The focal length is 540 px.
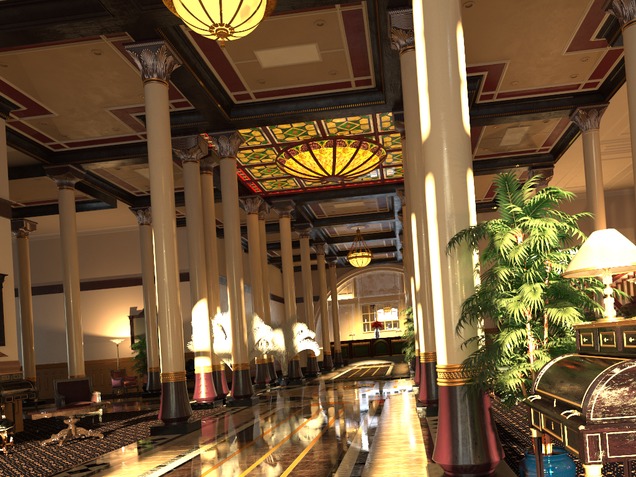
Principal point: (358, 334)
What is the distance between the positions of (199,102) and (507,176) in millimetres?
8602

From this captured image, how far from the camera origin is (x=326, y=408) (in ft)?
31.9

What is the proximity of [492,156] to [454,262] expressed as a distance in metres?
13.0

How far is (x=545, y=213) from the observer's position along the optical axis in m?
3.61

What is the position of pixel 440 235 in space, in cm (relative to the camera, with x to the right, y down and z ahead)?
(55, -70, 379)

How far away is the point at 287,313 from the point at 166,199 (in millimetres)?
9111

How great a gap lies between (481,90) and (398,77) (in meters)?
2.32

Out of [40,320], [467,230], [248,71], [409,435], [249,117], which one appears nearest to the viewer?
[467,230]

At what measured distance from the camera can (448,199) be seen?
3.76 metres

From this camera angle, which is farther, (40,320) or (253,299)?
(40,320)

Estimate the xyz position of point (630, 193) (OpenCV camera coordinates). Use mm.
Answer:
(10450, -5516, 21087)

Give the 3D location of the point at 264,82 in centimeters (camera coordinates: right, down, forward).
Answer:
(-188, -476, 1022)

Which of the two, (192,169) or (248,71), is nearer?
(248,71)

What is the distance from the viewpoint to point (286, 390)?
15.1 metres

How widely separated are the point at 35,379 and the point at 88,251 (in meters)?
5.78

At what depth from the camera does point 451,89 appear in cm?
377

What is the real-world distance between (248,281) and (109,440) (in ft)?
60.7

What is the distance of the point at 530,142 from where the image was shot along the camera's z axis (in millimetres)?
14639

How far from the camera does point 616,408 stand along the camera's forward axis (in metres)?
1.94

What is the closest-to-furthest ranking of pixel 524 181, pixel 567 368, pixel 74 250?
pixel 567 368
pixel 74 250
pixel 524 181

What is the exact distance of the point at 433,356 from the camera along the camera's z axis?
780 centimetres

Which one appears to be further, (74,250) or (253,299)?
(253,299)

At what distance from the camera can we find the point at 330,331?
110 feet
